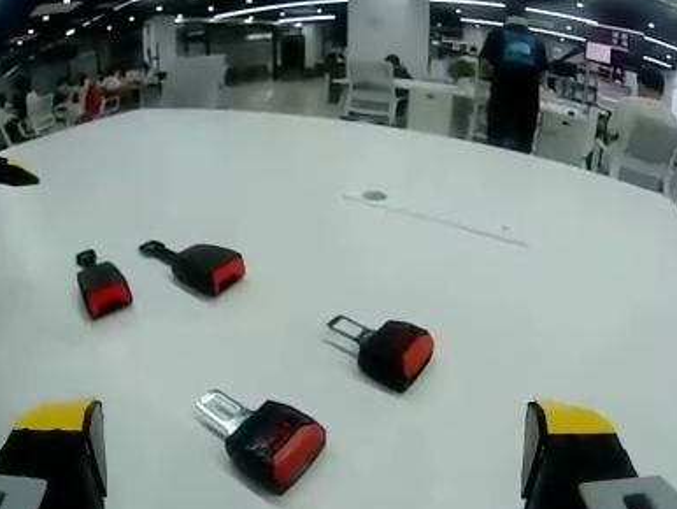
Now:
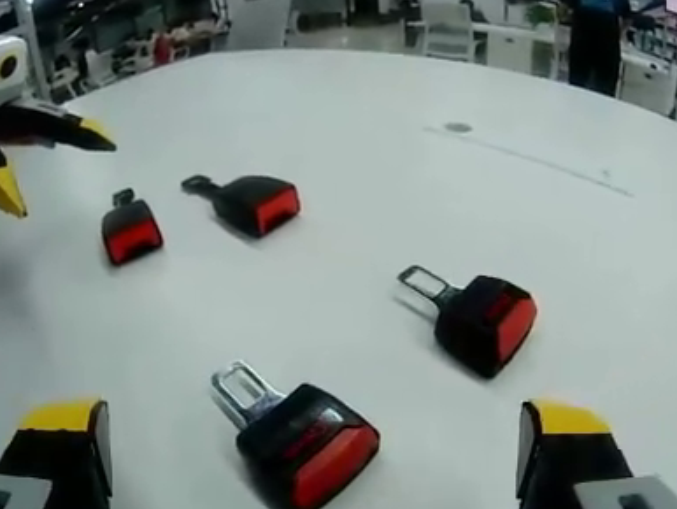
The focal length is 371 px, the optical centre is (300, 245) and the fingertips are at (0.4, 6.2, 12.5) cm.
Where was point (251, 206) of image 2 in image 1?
[207, 270]
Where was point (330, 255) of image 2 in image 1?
[272, 310]
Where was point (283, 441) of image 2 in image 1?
[260, 438]
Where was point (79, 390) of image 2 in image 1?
[74, 395]
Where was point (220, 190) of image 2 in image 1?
[176, 255]
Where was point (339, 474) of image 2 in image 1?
[302, 459]
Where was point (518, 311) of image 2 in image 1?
[418, 344]
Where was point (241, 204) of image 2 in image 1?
[197, 269]
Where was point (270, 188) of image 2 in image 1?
[222, 256]
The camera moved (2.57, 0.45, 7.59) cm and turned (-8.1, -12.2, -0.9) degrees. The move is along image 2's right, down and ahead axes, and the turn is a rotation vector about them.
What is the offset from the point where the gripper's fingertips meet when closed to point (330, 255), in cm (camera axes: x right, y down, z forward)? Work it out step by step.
Match in image 1: (272, 310)
Lens distortion: too large to triangulate
Depth by eye ≈ 27.9 cm
Right of the camera = (x - centre x) * depth / focal length = (330 - 300) * 27.9 / 371 = 2.3 cm
Down from the camera = (y - centre y) * depth / focal length = (255 - 245) * 27.9 / 371 = 0.8 cm
Offset = (right, down, depth) - fingertips = (2.3, 0.8, 27.9) - (0.4, 6.2, 12.5) = (1.9, -5.4, 15.4) cm
Between the fingers? no
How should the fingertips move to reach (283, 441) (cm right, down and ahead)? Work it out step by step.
Match in image 1: (260, 438)
Lens distortion: too large to triangulate
Depth by eye ≈ 13.9 cm
Right of the camera ≈ -0.7 cm
Down from the camera ≈ 8.2 cm
Offset = (right, down, depth) - fingertips = (-0.7, 8.2, 13.9) - (0.4, 6.2, 12.5) = (-1.1, 2.0, 1.4) cm
Between the fingers? no
